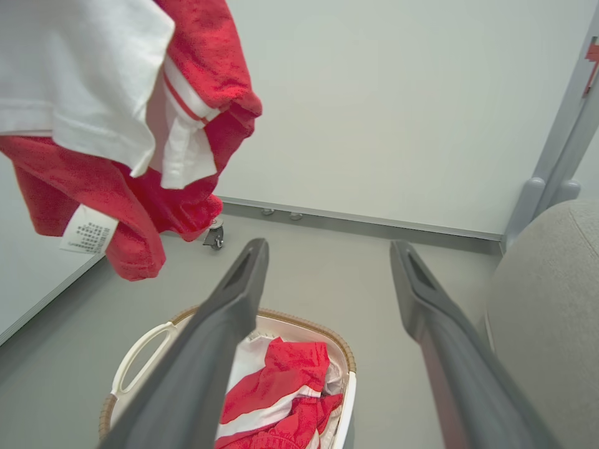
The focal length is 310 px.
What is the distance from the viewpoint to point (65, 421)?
52.3 cm

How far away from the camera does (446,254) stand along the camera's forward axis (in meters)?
0.774

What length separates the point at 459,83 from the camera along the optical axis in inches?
22.12

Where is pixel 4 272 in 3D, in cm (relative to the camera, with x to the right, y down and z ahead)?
(-52.4, 8.6, 55.6)

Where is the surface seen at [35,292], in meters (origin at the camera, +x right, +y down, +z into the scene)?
(-0.514, 0.133, 0.612)

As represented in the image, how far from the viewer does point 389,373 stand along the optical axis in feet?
1.775

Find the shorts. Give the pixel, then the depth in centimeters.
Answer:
(275, 400), 40.7 centimeters

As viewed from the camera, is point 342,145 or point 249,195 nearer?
point 342,145

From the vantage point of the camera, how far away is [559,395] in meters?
0.269

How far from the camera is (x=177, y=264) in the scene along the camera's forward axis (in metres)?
0.815

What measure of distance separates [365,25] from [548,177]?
19.12 inches

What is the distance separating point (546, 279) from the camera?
0.338m

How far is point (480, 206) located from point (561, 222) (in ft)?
1.087

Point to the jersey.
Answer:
(107, 125)

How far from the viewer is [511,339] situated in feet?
1.261

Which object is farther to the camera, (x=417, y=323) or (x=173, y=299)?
(x=173, y=299)

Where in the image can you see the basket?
(135, 358)

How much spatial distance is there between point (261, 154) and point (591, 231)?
0.664m

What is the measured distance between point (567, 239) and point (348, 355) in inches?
12.13

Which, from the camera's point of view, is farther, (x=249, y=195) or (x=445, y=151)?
(x=249, y=195)
